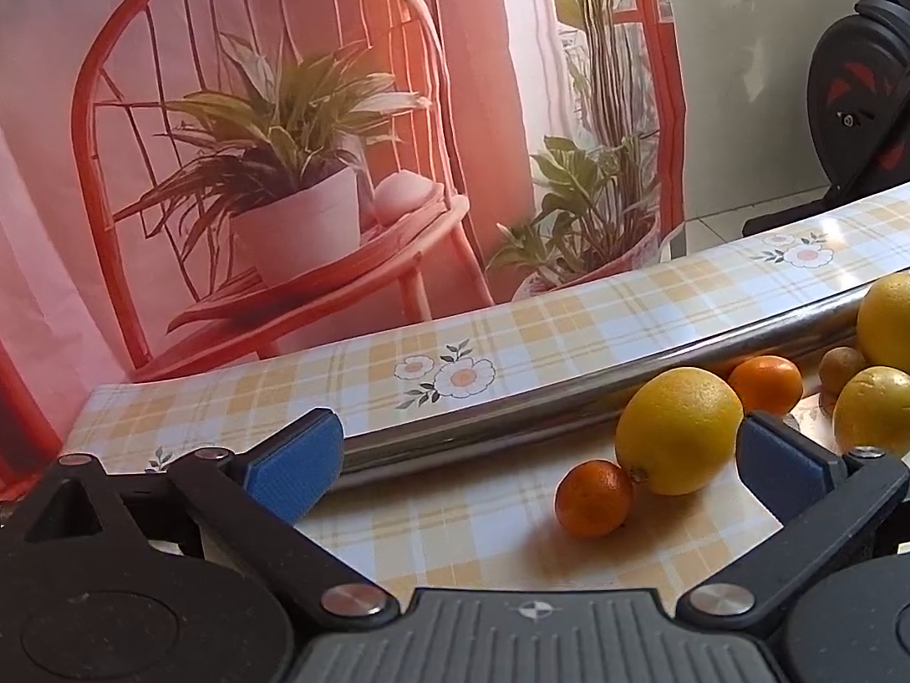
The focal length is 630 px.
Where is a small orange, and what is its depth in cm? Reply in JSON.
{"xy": [592, 500], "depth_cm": 24.8}
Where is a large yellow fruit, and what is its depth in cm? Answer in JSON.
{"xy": [881, 405], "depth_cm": 24.3}
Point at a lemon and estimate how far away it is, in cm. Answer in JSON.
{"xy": [676, 432], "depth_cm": 24.9}
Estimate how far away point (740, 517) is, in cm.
25.3
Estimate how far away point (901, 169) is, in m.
1.11
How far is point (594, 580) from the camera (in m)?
0.24
